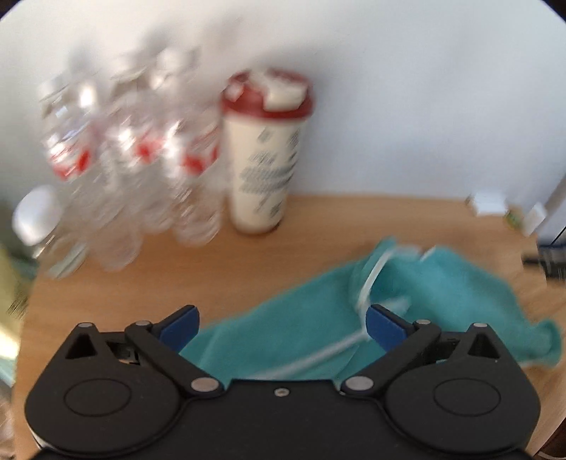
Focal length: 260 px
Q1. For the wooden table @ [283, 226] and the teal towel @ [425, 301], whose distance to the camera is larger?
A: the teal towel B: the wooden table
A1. B

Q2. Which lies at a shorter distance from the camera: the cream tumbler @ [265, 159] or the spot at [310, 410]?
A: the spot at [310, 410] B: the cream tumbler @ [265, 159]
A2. A

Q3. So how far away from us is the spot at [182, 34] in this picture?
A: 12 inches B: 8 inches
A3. B

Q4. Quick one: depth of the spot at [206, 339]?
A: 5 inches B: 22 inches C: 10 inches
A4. C

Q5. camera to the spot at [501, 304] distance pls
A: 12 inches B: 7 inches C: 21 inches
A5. A

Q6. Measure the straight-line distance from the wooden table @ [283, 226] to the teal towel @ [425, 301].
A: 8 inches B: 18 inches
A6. A

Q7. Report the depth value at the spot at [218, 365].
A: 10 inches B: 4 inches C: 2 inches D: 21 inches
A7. A

